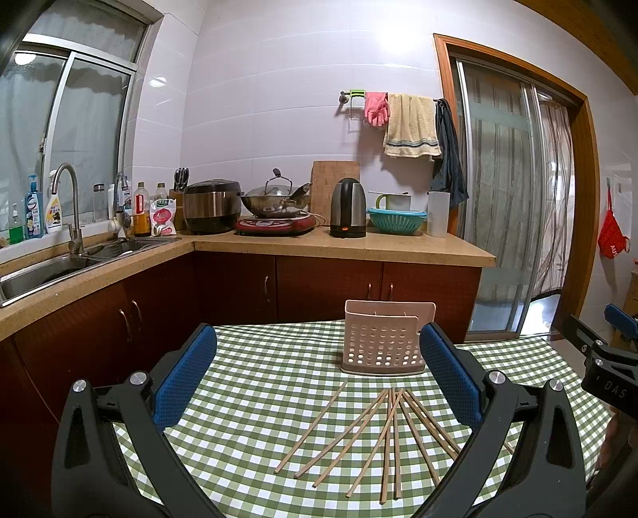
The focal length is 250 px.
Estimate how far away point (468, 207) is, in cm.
127.4
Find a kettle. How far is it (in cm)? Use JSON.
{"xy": [349, 197], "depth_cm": 90.7}
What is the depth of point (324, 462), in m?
0.263
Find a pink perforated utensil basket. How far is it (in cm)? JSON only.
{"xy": [382, 331], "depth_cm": 43.6}
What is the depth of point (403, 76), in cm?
108.2
